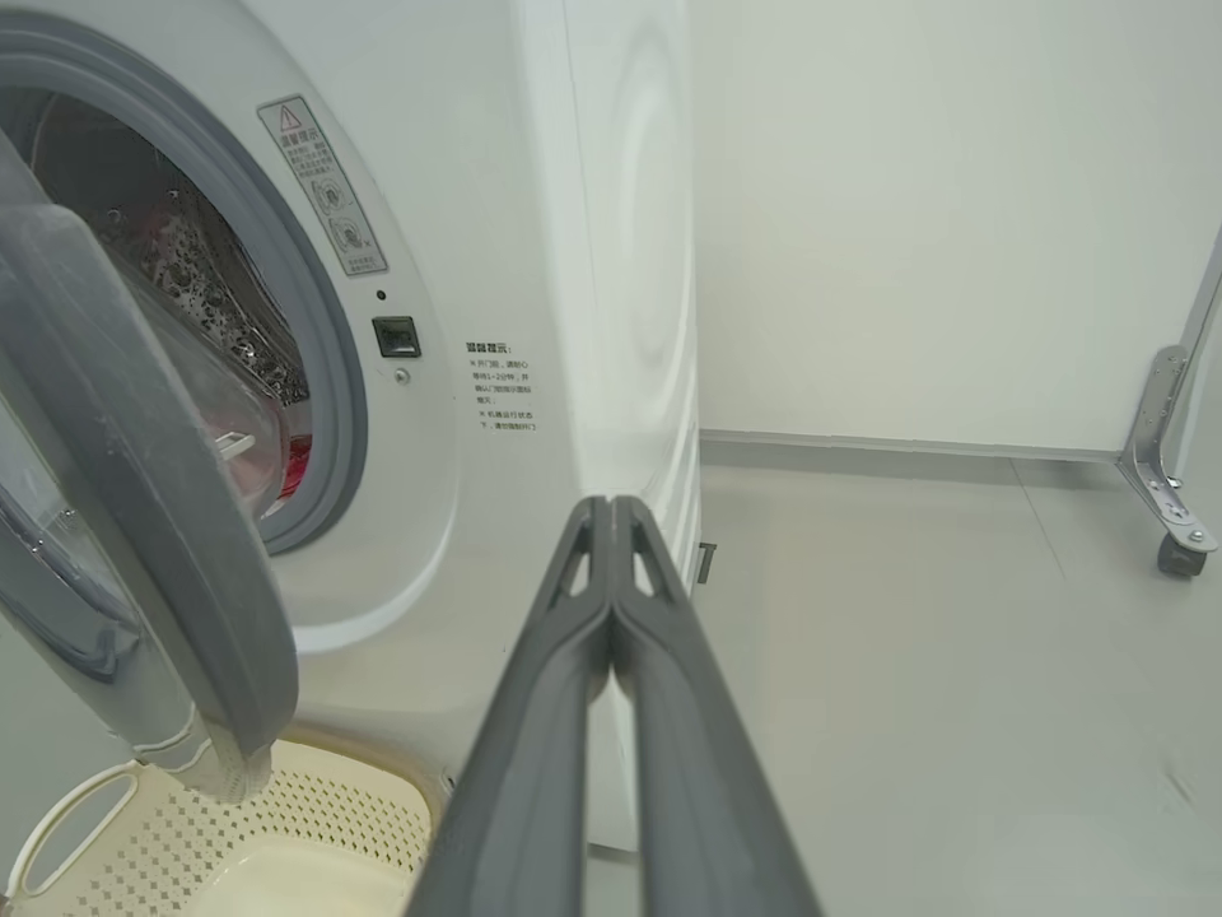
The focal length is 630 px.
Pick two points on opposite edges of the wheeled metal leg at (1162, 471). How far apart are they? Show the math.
Physical size ≈ 24.2 cm
Opposite edges: (1149, 376), (1178, 574)
Size in pixels = sqrt((1178 - 1149)^2 + (574 - 376)^2) = 200 px
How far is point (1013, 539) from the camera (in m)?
0.794
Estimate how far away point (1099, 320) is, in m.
0.721
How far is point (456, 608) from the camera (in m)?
0.383
